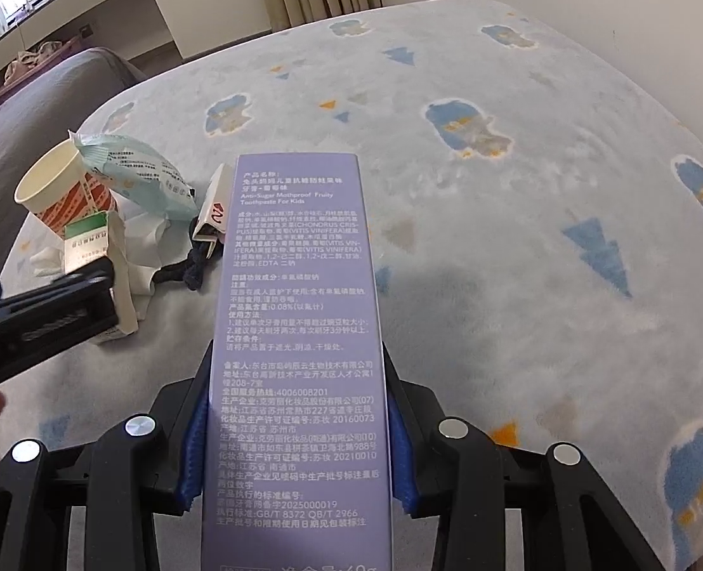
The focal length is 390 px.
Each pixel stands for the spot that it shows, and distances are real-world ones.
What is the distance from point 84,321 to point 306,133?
23.9 cm

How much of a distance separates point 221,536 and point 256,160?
11.4 cm

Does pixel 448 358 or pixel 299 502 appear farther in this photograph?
pixel 448 358

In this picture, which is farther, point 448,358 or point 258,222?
point 448,358

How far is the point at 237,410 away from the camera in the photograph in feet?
0.283

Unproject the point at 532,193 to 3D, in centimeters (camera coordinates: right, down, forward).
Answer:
(11.8, -5.7, 22.8)

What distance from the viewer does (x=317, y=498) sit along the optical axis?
78 millimetres

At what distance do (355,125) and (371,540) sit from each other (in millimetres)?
293

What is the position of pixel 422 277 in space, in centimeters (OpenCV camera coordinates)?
(3.8, -0.4, 20.7)

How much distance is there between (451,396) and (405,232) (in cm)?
10.1

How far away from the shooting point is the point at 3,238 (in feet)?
1.564

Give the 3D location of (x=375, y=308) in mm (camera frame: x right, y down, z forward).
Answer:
(6, 6, 104)

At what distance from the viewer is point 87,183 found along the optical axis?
0.231 metres

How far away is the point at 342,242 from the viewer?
0.373ft

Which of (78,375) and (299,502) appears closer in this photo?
(299,502)

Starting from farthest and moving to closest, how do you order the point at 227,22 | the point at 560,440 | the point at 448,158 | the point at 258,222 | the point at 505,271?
the point at 227,22 → the point at 448,158 → the point at 505,271 → the point at 560,440 → the point at 258,222

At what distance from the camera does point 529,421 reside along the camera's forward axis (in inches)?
6.05

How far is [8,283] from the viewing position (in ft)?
0.885

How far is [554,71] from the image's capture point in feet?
1.029

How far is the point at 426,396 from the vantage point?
94 millimetres

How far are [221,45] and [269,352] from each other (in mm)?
2070

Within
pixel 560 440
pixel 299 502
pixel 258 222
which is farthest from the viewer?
pixel 560 440

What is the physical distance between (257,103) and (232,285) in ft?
1.042
